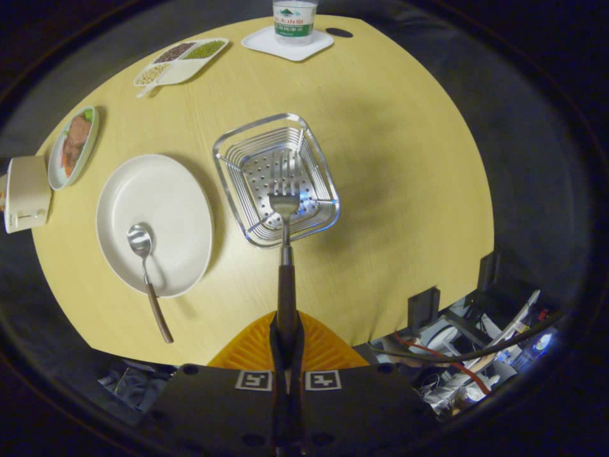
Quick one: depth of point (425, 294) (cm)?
26.6 centimeters
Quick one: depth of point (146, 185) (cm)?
21.8 centimeters
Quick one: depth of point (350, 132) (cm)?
24.4 centimeters
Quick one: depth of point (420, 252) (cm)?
26.4 centimeters
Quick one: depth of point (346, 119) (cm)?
24.2 centimeters
